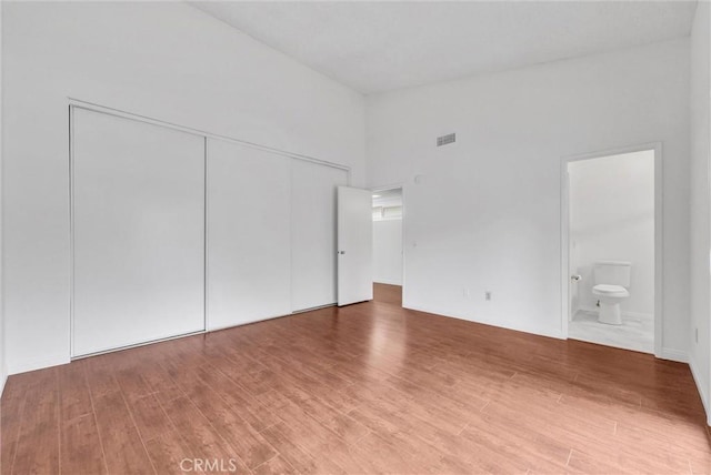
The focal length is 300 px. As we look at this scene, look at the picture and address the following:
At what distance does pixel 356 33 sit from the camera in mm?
3773

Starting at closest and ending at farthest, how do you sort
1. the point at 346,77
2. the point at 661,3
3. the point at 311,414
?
1. the point at 311,414
2. the point at 661,3
3. the point at 346,77

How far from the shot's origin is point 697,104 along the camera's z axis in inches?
103

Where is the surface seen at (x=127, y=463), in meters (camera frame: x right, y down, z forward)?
(-1.21, 1.20, 1.60)

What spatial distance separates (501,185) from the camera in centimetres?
409

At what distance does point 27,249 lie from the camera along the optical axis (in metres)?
2.65

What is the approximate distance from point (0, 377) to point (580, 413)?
14.0 ft

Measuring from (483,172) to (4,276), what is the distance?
5221mm

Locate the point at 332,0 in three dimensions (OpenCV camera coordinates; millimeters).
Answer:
(-243, -2529, 3213)

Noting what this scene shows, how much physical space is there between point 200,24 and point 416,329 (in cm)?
463

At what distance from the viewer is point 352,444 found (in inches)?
68.8

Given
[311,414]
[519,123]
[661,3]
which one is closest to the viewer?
[311,414]

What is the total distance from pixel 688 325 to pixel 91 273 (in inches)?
229

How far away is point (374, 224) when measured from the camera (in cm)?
874

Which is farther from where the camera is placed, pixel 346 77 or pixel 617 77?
pixel 346 77

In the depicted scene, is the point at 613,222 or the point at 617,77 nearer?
the point at 617,77

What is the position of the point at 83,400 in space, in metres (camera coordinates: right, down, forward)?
(-2.02, 1.21, 2.24)

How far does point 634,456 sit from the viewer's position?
1.66 m

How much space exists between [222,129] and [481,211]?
12.0ft

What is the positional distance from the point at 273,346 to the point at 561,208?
12.2 ft

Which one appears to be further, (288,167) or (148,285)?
(288,167)

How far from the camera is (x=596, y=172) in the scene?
4.65 m

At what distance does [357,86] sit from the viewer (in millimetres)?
5316
